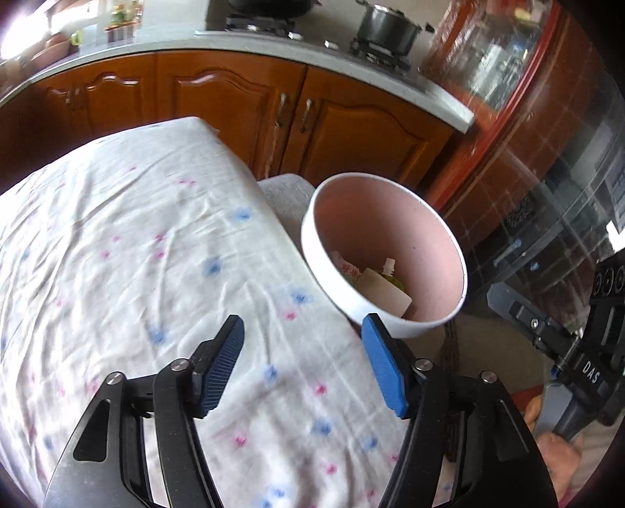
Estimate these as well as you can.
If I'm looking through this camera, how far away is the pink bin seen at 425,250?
31.3 centimetres or so.
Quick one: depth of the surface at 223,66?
47.1 centimetres, roughly.
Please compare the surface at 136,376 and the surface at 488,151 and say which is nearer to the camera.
It's the surface at 136,376.
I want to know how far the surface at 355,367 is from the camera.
It's 17.1 centimetres away.
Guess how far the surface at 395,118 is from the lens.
The surface at 395,118 sits about 55.1 centimetres away.
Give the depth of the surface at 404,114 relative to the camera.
The depth is 53.3 centimetres.
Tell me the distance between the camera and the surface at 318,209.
Approximately 27.5 centimetres.
